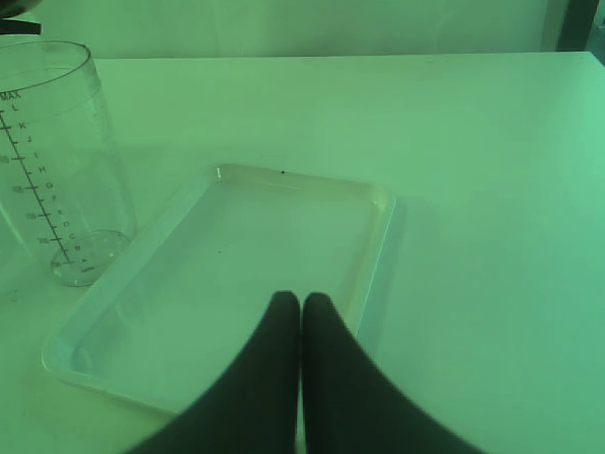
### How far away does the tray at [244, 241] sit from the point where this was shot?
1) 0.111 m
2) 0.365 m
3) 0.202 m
2

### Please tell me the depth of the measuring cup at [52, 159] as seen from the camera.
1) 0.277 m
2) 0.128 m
1

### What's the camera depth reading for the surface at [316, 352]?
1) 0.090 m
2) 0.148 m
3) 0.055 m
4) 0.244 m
1

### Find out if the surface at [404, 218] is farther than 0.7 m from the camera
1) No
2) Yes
1

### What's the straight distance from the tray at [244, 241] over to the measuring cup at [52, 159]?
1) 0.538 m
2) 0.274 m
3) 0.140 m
3

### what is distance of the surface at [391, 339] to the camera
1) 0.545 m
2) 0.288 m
2

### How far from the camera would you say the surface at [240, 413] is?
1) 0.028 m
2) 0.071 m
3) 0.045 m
2

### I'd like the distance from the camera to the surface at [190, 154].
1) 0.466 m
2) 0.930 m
1

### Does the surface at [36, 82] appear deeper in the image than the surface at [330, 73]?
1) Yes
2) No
2

